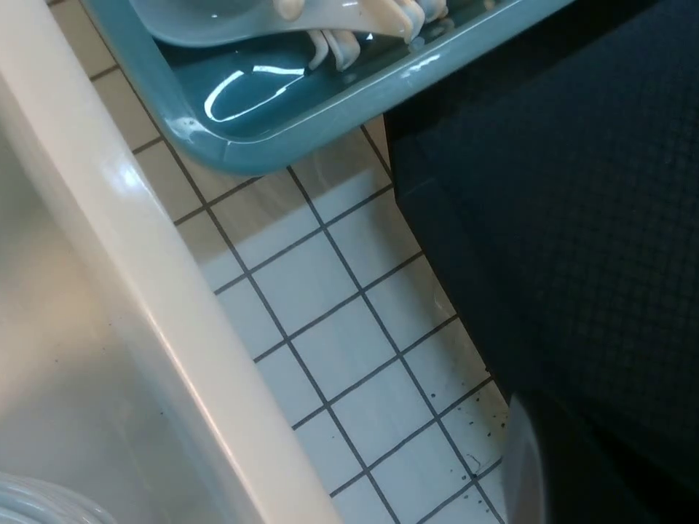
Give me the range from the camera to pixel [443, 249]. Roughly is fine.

approx. 33 cm

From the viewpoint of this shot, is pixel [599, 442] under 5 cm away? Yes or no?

no

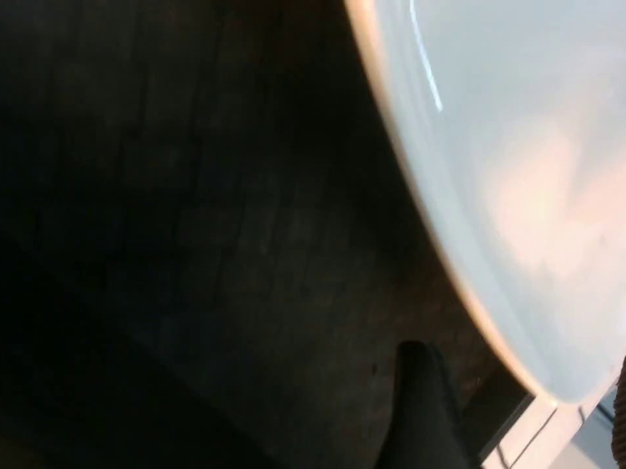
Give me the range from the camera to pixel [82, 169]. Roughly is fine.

approx. 8 cm

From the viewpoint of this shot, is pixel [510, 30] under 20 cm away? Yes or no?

yes

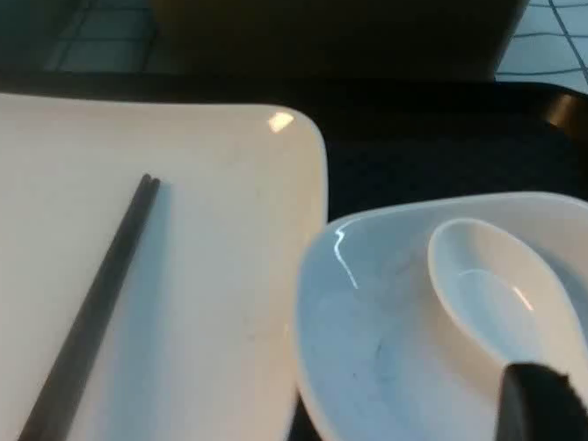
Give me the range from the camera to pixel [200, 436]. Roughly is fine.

approx. 27 cm

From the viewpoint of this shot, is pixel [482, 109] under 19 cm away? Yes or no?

no

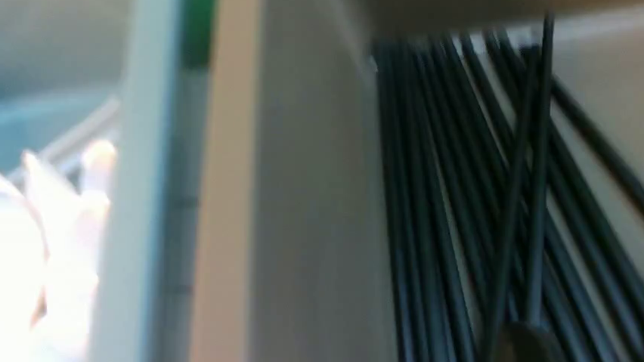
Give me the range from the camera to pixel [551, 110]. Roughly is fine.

approx. 24 cm

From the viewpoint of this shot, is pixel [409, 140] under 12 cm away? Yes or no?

no

